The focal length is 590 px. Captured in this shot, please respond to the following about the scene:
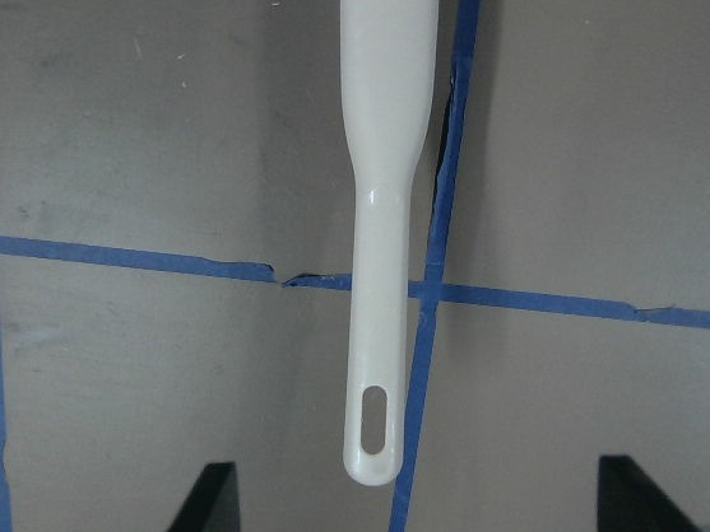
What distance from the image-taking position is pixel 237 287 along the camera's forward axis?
319 millimetres

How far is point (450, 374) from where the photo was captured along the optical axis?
327 millimetres

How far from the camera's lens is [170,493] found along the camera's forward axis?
1.173 feet

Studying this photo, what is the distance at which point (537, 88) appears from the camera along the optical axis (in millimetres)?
283

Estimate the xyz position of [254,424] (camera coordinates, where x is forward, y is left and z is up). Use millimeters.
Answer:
(342, 58, -91)

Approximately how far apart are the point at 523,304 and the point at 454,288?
0.125ft

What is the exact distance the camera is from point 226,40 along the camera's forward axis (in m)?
0.285

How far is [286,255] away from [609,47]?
189 millimetres

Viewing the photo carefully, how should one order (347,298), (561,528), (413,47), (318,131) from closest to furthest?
1. (413,47)
2. (318,131)
3. (347,298)
4. (561,528)

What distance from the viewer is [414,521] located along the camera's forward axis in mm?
356

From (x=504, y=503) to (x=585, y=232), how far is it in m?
0.168

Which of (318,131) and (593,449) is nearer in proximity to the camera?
(318,131)

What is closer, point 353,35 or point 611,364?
point 353,35

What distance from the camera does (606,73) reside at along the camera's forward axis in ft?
0.918

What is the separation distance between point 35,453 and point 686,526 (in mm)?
356

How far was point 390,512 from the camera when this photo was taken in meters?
0.354

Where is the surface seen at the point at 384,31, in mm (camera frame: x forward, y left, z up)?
(226, -11, 90)

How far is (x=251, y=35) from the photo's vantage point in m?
0.284

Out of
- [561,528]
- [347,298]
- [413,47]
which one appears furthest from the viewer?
[561,528]

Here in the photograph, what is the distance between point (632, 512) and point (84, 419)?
1.019ft

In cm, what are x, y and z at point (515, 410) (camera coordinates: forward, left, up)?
(33.2, -9.0, -8.1)

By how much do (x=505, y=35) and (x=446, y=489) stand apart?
25.2 centimetres
